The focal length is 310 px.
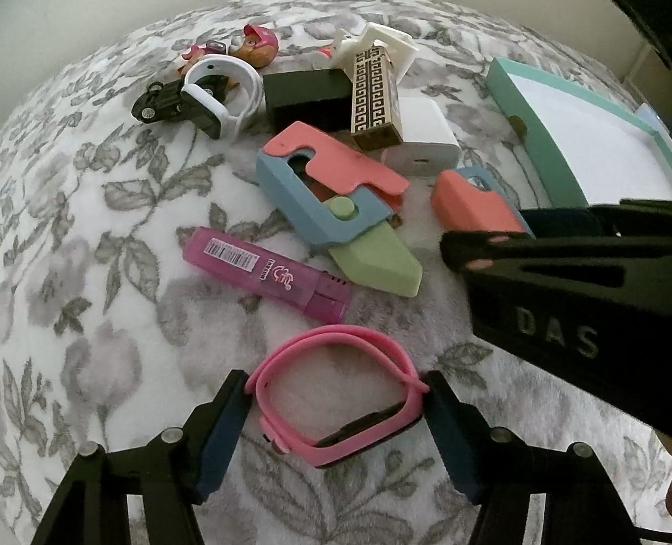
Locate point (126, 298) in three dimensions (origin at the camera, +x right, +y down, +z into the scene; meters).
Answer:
(-0.108, 0.011, 0.130)

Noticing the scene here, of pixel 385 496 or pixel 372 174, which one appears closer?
pixel 385 496

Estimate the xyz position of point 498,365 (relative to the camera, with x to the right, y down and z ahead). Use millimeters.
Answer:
(73, 40, 119)

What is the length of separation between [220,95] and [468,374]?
0.722ft

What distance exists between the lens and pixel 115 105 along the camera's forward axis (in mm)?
191

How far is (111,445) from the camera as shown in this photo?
100 mm

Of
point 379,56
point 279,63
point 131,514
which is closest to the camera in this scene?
point 131,514

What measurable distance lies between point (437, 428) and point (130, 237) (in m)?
0.18

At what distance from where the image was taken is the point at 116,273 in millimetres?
135

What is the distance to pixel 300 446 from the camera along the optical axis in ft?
0.30

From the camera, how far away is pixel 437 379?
0.330ft

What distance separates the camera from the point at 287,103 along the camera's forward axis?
14.3cm

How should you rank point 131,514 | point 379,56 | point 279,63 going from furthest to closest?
point 279,63
point 379,56
point 131,514

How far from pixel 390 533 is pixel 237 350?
10.4cm

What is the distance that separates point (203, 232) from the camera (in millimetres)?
133

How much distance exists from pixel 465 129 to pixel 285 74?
0.12 meters

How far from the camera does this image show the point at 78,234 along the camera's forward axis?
0.481 feet

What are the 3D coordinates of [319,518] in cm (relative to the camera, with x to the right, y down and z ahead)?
(-0.7, 9.9, 9.3)

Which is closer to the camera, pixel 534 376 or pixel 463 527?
pixel 463 527

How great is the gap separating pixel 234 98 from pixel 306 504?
24.9 centimetres

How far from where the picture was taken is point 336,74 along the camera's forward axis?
159 mm

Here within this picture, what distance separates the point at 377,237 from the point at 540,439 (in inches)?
4.86
